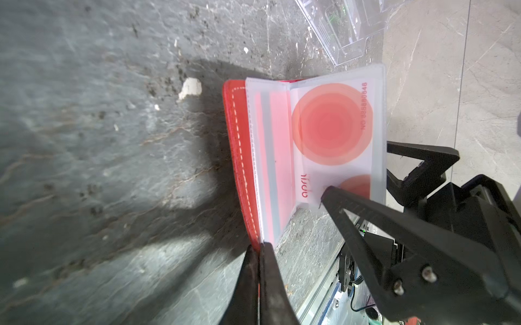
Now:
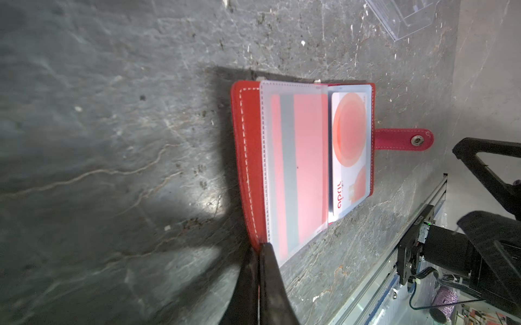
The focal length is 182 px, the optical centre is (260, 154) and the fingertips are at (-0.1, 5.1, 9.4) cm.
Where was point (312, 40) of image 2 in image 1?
[256, 49]
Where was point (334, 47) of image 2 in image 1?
[279, 61]
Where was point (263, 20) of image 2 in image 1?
[197, 15]
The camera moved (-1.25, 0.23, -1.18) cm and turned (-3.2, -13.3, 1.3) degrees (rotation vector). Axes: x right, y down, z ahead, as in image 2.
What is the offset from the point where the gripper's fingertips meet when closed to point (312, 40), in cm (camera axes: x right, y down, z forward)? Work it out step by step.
In image 1: (256, 49)
Lens distortion: small
Corrected for the turn = (256, 49) rotated by (3.2, 13.3, -1.3) degrees = (297, 32)
Disparity in x = 297 - 312 = -15 px
Pixels from centre = 297 - 260 = 37 px
Depth = (focal length × move right - pixels from centre × move ahead) / disparity = (182 × (-1.25) - 37 × (-1.18)) / (-15) = (-227.5 - (-43.66)) / (-15) = -183.84 / (-15) = 12.3 cm
Right of the camera ≈ 3.5 cm
Down from the camera ≈ -7.2 cm
From the fingertips = (right, down, depth) - fingertips = (3.5, -7.2, 12.3) - (-0.1, 5.1, 9.4) = (3.6, -12.3, 2.9) cm
If I closed now, would that point be between the fingertips? no
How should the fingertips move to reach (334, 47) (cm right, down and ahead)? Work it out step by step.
In image 1: (279, 61)
Lens distortion: small
Corrected for the turn = (279, 61) rotated by (3.2, 13.3, -1.3) degrees = (322, 41)
Disparity in x = 322 - 334 = -12 px
Pixels from centre = 322 - 260 = 62 px
Depth = (focal length × move right - pixels from centre × move ahead) / disparity = (182 × (-1.25) - 62 × (-1.18)) / (-12) = (-227.5 - (-73.16)) / (-12) = -154.34 / (-12) = 12.9 cm
Right of the camera ≈ 5.3 cm
Down from the camera ≈ -7.1 cm
From the fingertips = (right, down, depth) - fingertips = (5.3, -7.1, 12.9) - (-0.1, 5.1, 9.4) = (5.4, -12.2, 3.5) cm
If I closed now, would that point be between the fingertips? no
